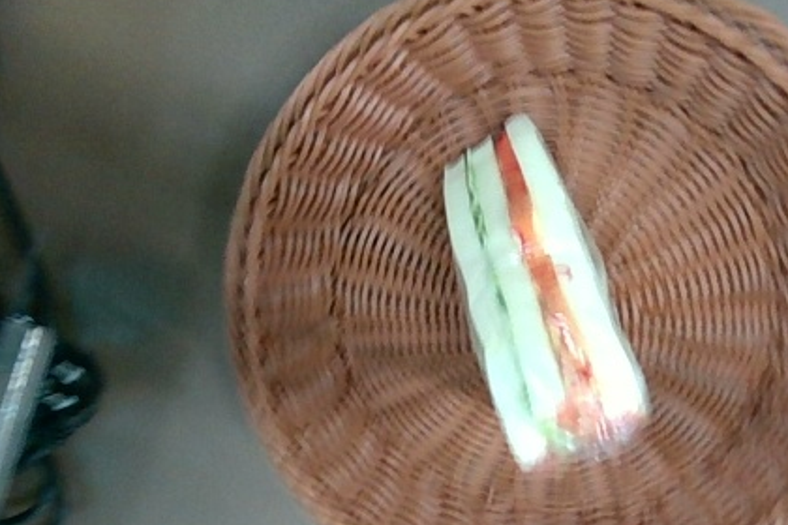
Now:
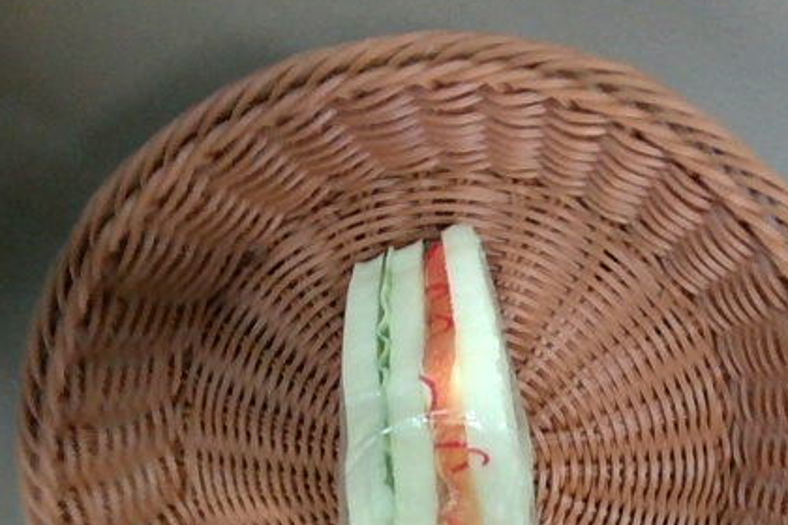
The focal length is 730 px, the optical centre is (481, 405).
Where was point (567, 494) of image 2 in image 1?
[647, 317]
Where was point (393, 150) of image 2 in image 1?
[454, 73]
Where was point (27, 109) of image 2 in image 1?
[183, 117]
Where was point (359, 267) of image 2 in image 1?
[447, 170]
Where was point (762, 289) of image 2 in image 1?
[768, 106]
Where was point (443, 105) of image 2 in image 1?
[485, 25]
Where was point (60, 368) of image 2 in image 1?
[253, 291]
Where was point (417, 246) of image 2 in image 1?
[488, 142]
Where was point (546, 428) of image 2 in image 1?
[619, 264]
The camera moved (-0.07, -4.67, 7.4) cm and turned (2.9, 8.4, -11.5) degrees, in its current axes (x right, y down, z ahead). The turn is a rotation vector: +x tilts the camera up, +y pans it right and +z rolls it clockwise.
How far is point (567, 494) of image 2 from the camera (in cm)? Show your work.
In image 1: (647, 317)
Lens distortion: small
Corrected for the turn = (647, 317) rotated by (-2.9, -8.4, 11.5) degrees = (548, 379)
Disparity in y = 379 - 494 = -115 px
Pixels from centre = 379 - 405 = -26 px
Depth = (focal length × move down - pixels from centre × move ahead) / disparity = (730 × (-4.67) - (-26) × 7.4) / (-115) = (-3409.1 - (-192.4)) / (-115) = -3216.7 / (-115) = 28.0 cm
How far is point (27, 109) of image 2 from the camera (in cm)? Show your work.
In image 1: (183, 117)
Lens distortion: small
Corrected for the turn = (183, 117) rotated by (-2.9, -8.4, 11.5) degrees = (123, 74)
Disparity in x = 123 - 27 = 96 px
Pixels from centre = 123 - 481 = -358 px
Depth = (focal length × move right - pixels from centre × move ahead) / disparity = (730 × (-0.07) - (-358) × 7.4) / 96 = (-51.1 - (-2649.2)) / 96 = 2598.1 / 96 = 27.1 cm
